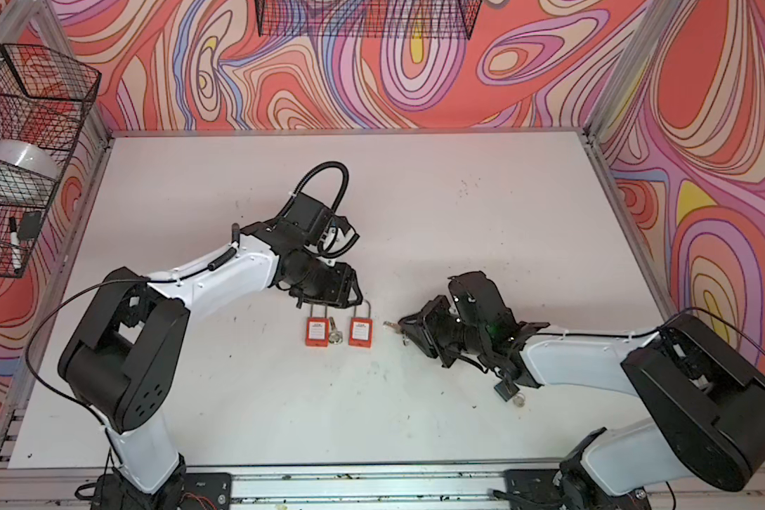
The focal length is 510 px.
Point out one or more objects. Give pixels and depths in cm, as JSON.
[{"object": "small black padlock", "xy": [506, 389], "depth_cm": 85.0}, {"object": "white tape roll", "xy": [26, 173], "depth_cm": 71.6}, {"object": "aluminium front rail", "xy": [23, 503], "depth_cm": 75.3}]
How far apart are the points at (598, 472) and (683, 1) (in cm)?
86.4
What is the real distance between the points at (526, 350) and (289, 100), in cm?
77.0
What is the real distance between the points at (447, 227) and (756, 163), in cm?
51.0
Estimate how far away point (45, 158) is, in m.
0.76
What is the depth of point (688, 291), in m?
0.97
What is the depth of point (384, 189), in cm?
113.7
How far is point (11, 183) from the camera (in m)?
0.73
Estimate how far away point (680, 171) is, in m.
0.98
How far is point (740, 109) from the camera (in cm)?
84.1
